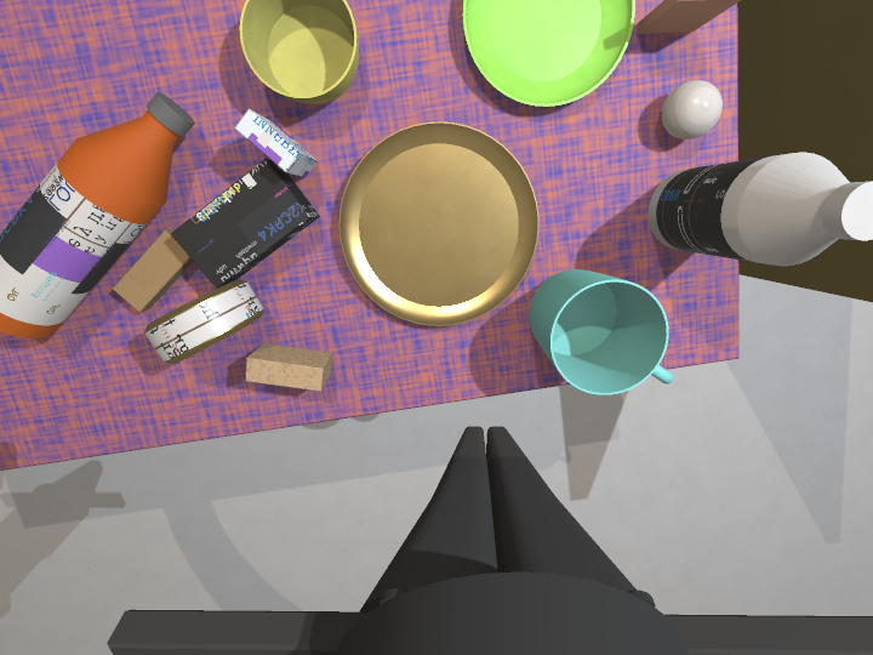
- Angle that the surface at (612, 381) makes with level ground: 89°
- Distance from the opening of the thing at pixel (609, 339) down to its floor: 0.088 m
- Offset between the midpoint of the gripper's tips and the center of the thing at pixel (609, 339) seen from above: 0.126 m
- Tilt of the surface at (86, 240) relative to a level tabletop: 40°
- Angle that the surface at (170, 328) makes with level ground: 8°
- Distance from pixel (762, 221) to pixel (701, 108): 0.125 m
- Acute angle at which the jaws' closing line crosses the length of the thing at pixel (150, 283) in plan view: 44°
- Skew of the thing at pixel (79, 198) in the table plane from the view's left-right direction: 45°
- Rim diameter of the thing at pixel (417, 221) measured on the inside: 0.166 m
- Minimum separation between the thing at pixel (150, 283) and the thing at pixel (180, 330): 0.022 m
